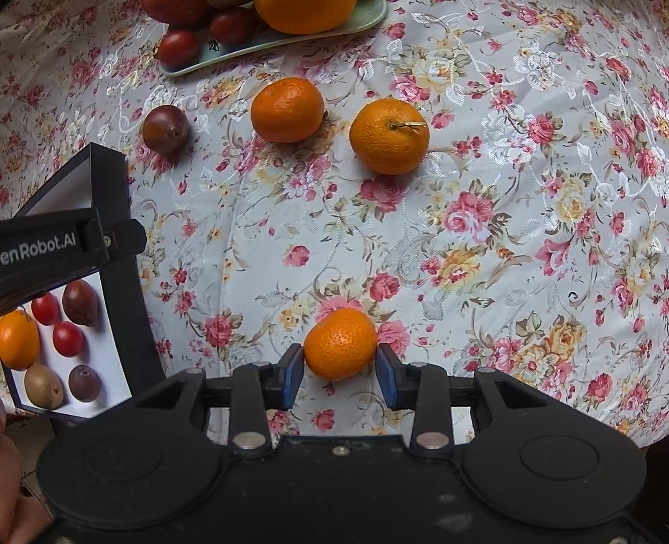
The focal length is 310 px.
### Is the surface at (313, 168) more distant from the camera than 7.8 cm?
Yep.

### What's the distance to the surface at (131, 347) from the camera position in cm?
17.1

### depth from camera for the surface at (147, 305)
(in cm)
19.7

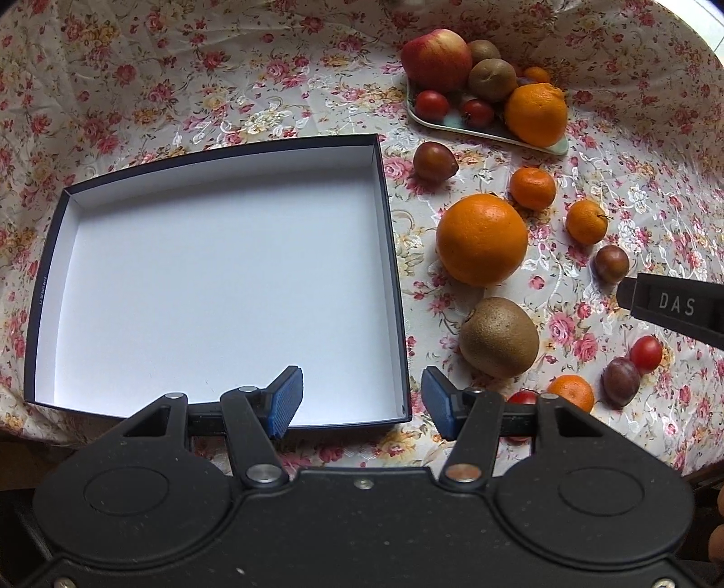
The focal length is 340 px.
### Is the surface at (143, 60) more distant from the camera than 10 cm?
Yep.

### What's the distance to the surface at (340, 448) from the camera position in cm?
20.4

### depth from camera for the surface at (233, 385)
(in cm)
22.0

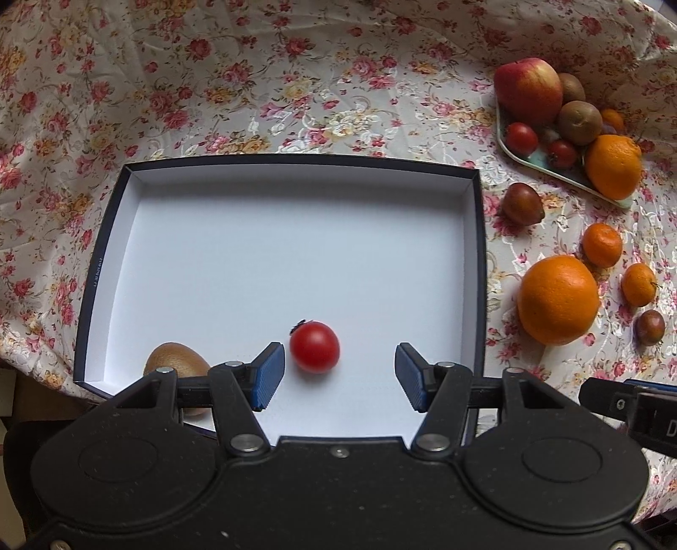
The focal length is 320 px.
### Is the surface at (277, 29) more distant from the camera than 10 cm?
Yep.

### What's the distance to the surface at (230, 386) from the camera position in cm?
8.4

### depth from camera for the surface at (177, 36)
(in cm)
22.3

